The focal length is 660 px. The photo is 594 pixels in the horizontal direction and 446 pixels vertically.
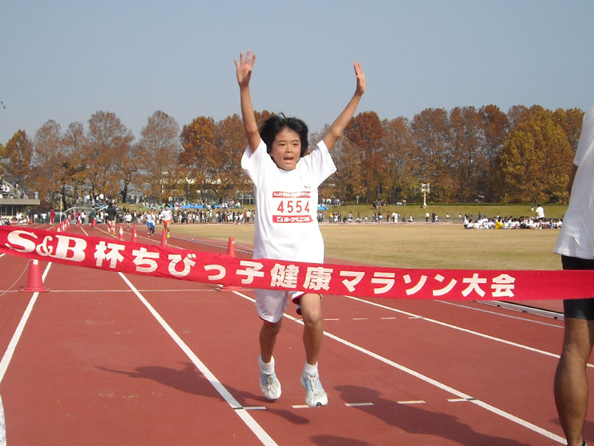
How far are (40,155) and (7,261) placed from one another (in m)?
60.7

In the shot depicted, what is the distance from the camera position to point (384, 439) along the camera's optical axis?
449 centimetres

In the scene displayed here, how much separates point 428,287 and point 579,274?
0.78 meters

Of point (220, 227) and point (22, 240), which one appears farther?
point (220, 227)

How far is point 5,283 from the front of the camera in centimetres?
1477

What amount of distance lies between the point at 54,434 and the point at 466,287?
2.92 metres

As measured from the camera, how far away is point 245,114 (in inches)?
190

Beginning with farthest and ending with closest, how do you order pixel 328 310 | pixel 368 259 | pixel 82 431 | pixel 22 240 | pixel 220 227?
pixel 220 227 > pixel 368 259 > pixel 328 310 > pixel 82 431 > pixel 22 240

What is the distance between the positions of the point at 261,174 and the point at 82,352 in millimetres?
3604

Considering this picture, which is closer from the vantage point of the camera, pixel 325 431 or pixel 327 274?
pixel 327 274

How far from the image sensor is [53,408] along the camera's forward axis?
507cm

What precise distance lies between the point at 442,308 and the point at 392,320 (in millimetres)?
1592

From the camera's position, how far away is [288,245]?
4.73 meters

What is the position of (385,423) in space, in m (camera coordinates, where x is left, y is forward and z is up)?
(-0.65, 4.85, -1.46)

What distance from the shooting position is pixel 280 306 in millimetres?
4788

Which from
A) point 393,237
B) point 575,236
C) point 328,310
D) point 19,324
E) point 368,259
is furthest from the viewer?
point 393,237

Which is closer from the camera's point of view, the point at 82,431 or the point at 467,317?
the point at 82,431

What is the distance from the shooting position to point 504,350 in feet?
24.9

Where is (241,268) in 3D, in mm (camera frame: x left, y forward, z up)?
(306, 3629, -250)

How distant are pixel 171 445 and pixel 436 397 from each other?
92.6 inches

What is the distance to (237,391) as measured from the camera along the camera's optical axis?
5.70 meters

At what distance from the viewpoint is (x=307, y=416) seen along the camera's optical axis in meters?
5.00

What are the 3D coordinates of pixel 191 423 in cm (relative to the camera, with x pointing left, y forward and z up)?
(76, 476, -145)
